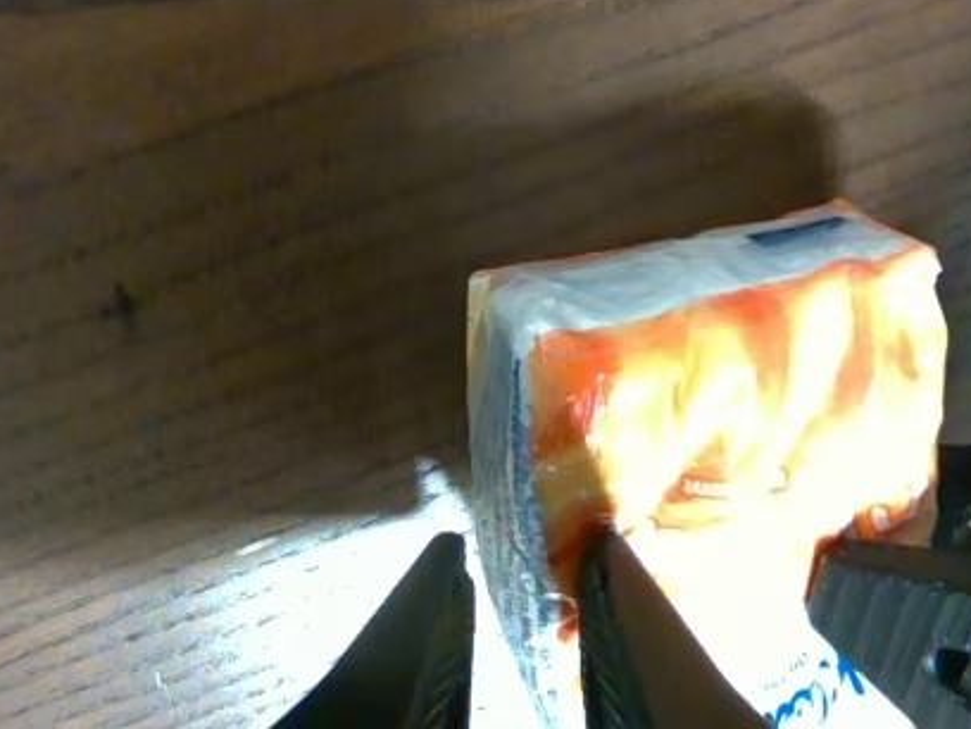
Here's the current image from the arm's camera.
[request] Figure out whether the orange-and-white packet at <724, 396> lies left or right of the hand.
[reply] right
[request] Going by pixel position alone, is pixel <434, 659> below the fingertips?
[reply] yes
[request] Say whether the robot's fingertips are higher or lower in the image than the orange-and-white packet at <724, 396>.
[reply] lower
